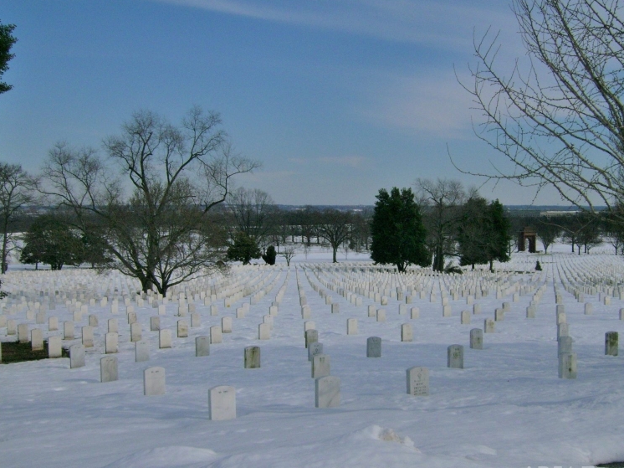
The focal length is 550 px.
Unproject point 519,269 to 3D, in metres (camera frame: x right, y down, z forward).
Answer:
(20.39, 3.46, 54.39)

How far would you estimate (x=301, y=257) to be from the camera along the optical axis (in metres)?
77.7

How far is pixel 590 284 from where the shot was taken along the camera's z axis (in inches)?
1223

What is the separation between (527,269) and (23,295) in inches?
1748

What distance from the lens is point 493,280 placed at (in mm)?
34210

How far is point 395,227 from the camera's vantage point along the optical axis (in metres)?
46.9

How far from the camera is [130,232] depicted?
24.0 meters

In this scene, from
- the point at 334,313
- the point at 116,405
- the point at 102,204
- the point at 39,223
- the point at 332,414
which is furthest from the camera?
the point at 39,223

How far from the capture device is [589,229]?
831 centimetres

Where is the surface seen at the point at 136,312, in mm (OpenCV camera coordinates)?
(-6241, 2801, 19573)

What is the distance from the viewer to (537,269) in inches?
1937

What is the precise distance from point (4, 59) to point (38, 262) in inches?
2062

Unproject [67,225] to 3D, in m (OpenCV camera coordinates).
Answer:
(-12.97, -0.44, 29.14)

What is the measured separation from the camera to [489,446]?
15.8ft

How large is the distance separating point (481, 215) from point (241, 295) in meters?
32.4

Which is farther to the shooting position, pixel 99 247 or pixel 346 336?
pixel 99 247

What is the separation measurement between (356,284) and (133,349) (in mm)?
16936

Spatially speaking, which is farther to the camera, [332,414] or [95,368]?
[95,368]

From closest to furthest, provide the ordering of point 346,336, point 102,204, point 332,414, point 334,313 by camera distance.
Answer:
1. point 332,414
2. point 346,336
3. point 334,313
4. point 102,204

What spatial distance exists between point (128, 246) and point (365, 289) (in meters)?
11.1

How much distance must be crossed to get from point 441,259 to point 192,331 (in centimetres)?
4010

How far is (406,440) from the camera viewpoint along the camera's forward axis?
4.60 m

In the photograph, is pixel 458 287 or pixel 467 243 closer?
pixel 458 287
